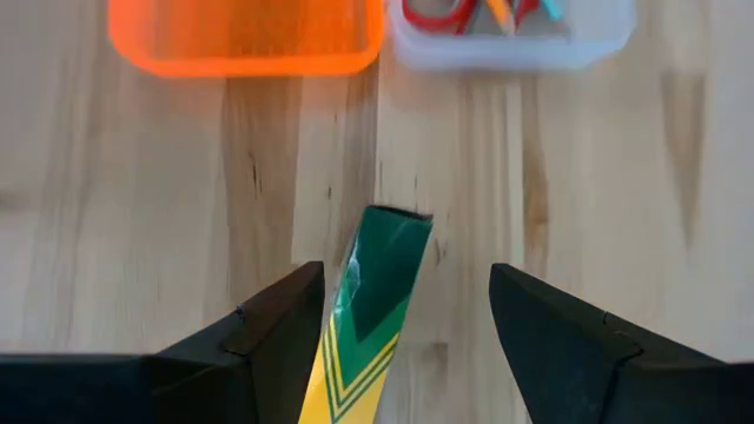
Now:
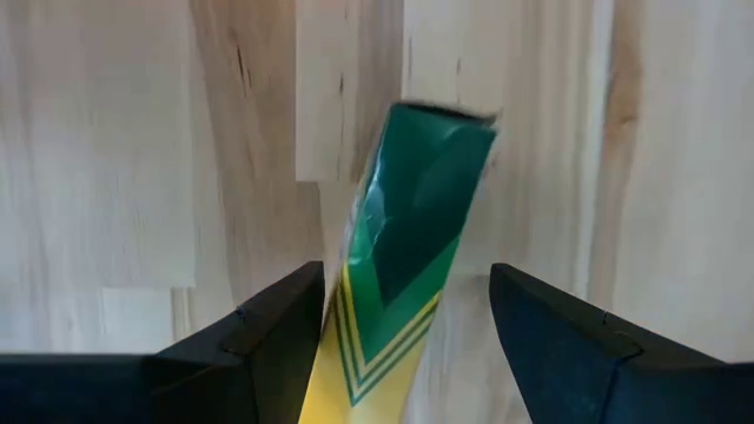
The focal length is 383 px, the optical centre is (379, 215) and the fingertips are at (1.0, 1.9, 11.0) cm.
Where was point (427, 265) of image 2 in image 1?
[388, 314]
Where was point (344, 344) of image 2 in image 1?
[329, 373]
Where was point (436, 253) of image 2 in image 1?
[394, 305]
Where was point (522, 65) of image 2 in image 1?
[461, 182]
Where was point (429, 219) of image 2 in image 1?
[390, 280]
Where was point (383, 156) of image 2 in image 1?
[359, 239]
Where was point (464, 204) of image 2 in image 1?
[415, 272]
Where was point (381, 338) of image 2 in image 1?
[357, 367]
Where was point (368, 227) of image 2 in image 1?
[348, 286]
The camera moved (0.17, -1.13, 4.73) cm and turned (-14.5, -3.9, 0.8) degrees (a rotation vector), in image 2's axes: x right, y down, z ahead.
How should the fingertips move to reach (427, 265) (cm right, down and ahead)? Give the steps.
In image 1: (388, 314)
Lens distortion: small
Corrected for the turn = (388, 314) rotated by (14.5, 3.9, -0.8) degrees = (414, 215)
Disparity in y = 215 - 265 = -50 px
Pixels from centre = 215 - 215 = 0 px
Depth = (focal length * move down - pixels from centre * move ahead) / disparity = (383 * (-1.13) - 0 * 4.73) / (-50) = (-432.79 - 0) / (-50) = -432.79 / (-50) = 8.7 cm
Right of the camera = (x - centre x) * depth / focal length = (427 - 379) * 8.7 / 383 = 1.1 cm
Down from the camera = (y - centre y) * depth / focal length = (265 - 215) * 8.7 / 383 = 1.1 cm
From the fingertips = (right, down, depth) - fingertips = (1.1, 1.1, 8.7) - (1.0, 1.9, 11.0) = (0.1, -0.8, -2.3) cm
Between the fingers? maybe
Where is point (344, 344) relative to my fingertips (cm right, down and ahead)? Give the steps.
In image 1: (329, 373)
Lens distortion: small
Corrected for the turn = (329, 373) rotated by (14.5, 3.9, -0.8) degrees = (359, 268)
Disparity in y = 268 - 344 = -76 px
Pixels from centre = 268 - 215 = 53 px
Depth = (focal length * move down - pixels from centre * move ahead) / disparity = (383 * (-1.13) - 53 * 4.73) / (-76) = (-432.79 - 250.69) / (-76) = -683.48 / (-76) = 9.0 cm
Right of the camera = (x - centre x) * depth / focal length = (344 - 379) * 9.0 / 383 = -0.8 cm
Down from the camera = (y - centre y) * depth / focal length = (344 - 215) * 9.0 / 383 = 3.0 cm
From the fingertips = (right, down, depth) - fingertips = (-0.8, 3.0, 9.0) - (1.0, 1.9, 11.0) = (-1.8, 1.1, -2.0) cm
Between the fingers? yes
